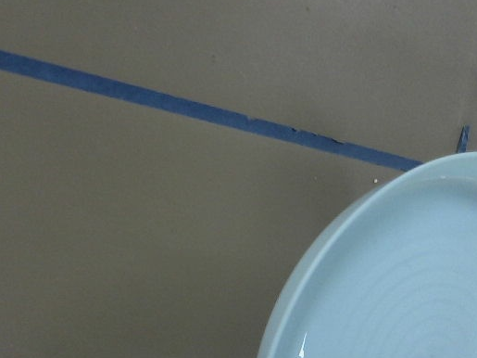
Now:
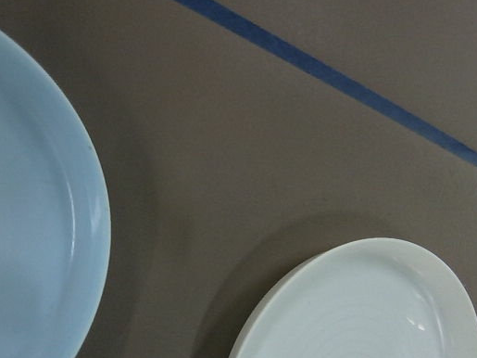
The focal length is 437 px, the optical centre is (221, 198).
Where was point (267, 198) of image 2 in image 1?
out of view
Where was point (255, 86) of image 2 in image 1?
out of view
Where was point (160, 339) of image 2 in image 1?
out of view
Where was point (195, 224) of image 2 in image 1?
out of view
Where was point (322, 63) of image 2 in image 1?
out of view
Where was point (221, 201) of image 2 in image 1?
out of view
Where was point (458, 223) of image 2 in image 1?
out of view
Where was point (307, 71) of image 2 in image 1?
out of view
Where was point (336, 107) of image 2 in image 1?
out of view
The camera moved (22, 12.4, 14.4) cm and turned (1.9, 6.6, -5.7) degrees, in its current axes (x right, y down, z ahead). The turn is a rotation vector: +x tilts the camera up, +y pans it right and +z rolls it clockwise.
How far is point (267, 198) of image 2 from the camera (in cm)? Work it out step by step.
Same point in image 1: out of view, so can't triangulate
Depth ≈ 24.1 cm
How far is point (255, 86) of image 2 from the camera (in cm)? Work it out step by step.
Same point in image 1: out of view, so can't triangulate
Depth ≈ 23.4 cm
